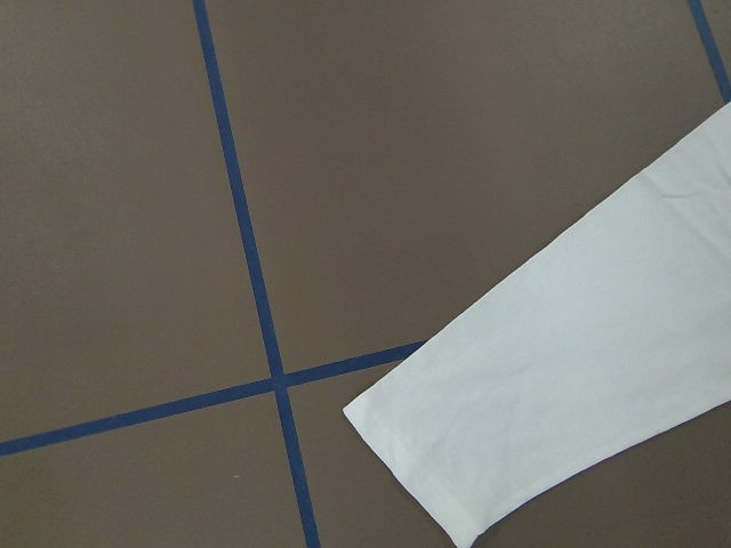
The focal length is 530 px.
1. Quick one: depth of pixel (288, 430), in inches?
15.7 in
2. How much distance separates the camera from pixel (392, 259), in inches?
16.3 in
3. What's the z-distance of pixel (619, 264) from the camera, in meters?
0.408 m
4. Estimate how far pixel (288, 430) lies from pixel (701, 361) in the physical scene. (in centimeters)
31.4 cm
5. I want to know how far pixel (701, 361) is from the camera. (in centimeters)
39.5 cm
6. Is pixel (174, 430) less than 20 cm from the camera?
no
